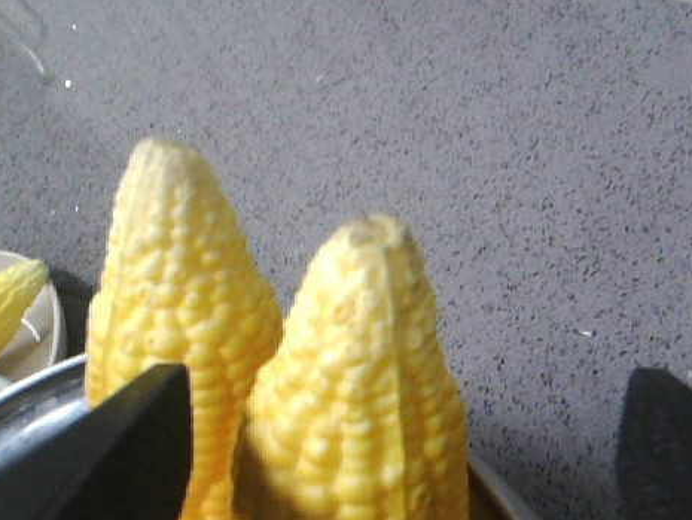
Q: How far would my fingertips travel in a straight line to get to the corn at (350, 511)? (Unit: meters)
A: 0.018
